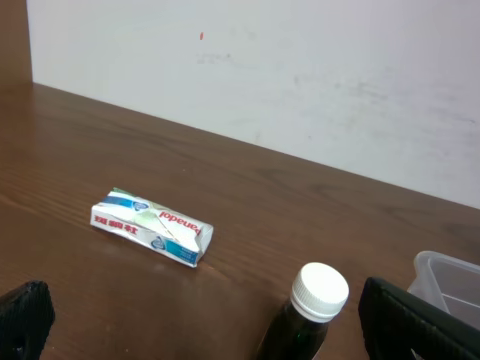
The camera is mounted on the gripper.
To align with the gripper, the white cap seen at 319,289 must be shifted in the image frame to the left.
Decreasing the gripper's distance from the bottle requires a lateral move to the right.
